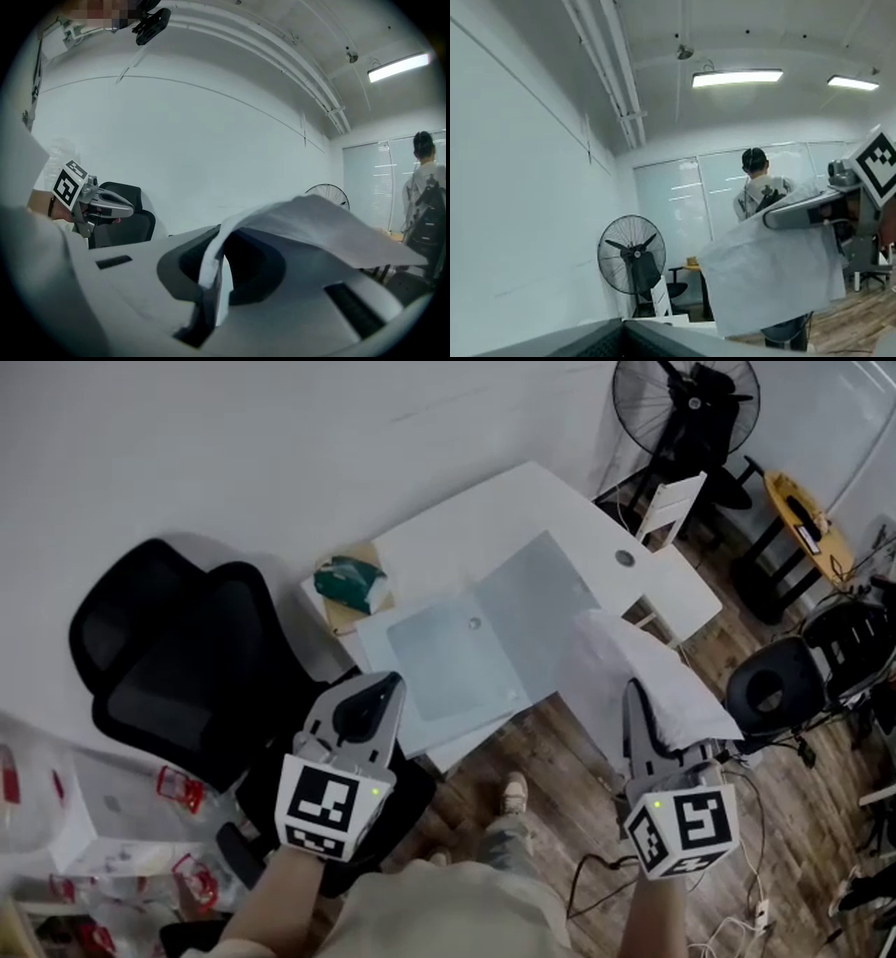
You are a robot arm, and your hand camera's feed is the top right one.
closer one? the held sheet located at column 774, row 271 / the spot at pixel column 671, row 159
the held sheet located at column 774, row 271
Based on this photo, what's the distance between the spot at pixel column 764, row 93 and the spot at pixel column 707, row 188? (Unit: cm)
247.0 centimeters
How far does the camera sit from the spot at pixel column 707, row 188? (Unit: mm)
3439 millimeters
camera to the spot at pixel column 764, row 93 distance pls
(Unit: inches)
159.0 inches
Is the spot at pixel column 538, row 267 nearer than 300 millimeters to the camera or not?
no
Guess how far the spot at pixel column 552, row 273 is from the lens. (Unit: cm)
78.2 centimeters
